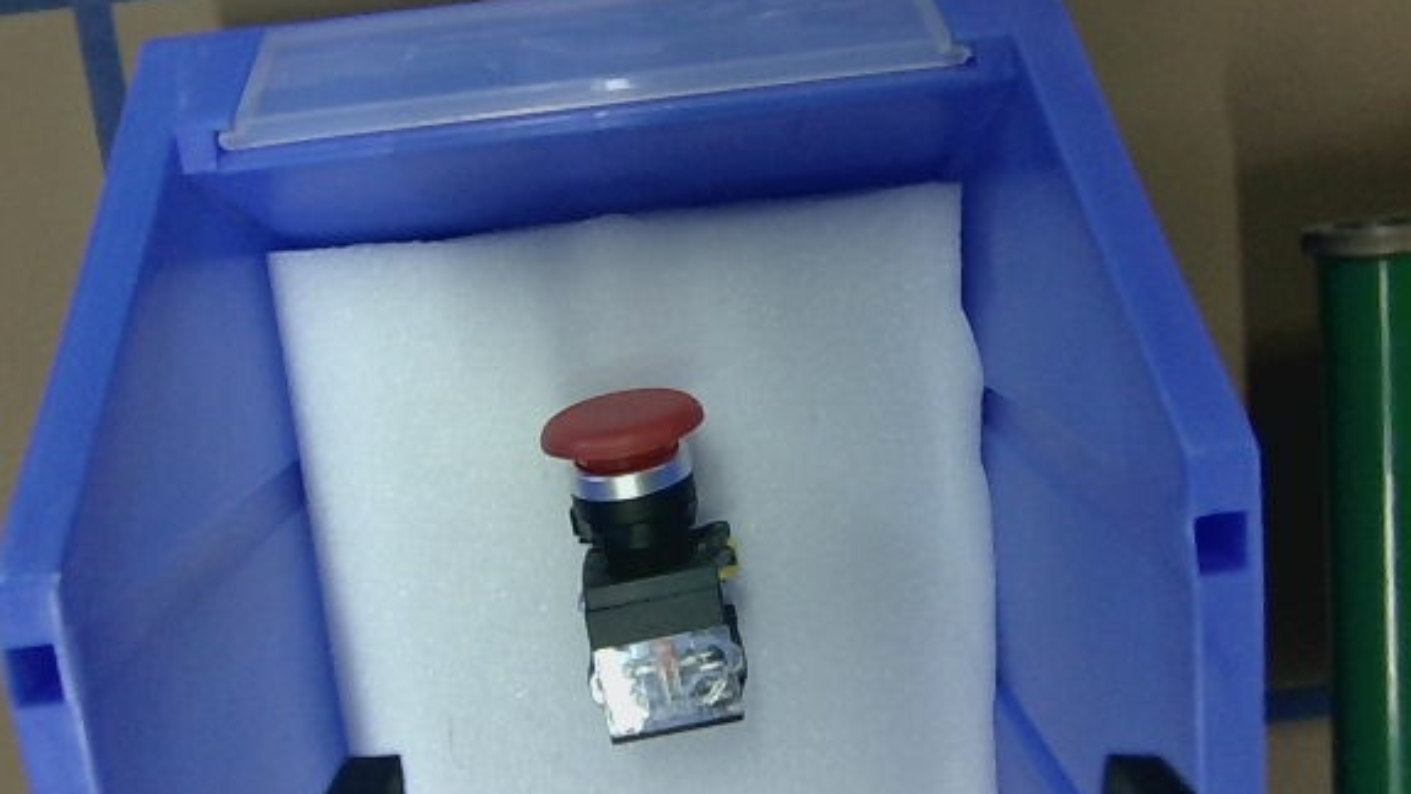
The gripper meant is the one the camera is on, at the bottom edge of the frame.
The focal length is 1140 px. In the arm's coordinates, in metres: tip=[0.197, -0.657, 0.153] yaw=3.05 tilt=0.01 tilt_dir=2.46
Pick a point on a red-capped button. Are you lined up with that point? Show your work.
Red-capped button: at (615, 433)
Spot straight below the gripper: (726, 564)
Gap right in the picture ~ -0.024 m
Gap up in the picture ~ 0.034 m
Picture right, in the arm's axes = (cos(yaw), sin(yaw)) = (cos(3.05), sin(3.05)) = (-0.996, 0.091)
Picture up, in the arm's axes = (-sin(yaw), cos(yaw)) = (-0.091, -0.996)
Move = gap right * picture right + gap up * picture up = -0.024 * (-0.996, 0.091) + 0.034 * (-0.091, -0.996) = (0.021, -0.036) m
Target = tip + move = (0.197, -0.657) + (0.021, -0.036) = (0.218, -0.693) m
Length of the move = sqrt(0.021**2 + (-0.036)**2) = 0.042 m
Lined up (within 0.02 m)? 0.042 >= 0.02, so no
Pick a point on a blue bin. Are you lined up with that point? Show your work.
Blue bin: at (158, 618)
Spot straight below the gripper: (726, 564)
Gap right in the picture ~ -0.107 m
Gap up in the picture ~ 0.009 m (measured in the arm's xy plane; from this camera angle, the point appears below the landing spot)
Picture right, in the arm's axes = (cos(yaw), sin(yaw)) = (cos(3.05), sin(3.05)) = (-0.996, 0.091)
Picture up, in the arm's axes = (-sin(yaw), cos(yaw)) = (-0.091, -0.996)
Move = gap right * picture right + gap up * picture up = -0.107 * (-0.996, 0.091) + 0.009 * (-0.091, -0.996) = (0.106, -0.019) m
Target = tip + move = (0.197, -0.657) + (0.106, -0.019) = (0.303, -0.676) m
Length of the move = sqrt(0.106**2 + (-0.019)**2) = 0.108 m
Lined up (within 0.02 m)? 0.108 >= 0.02, so no
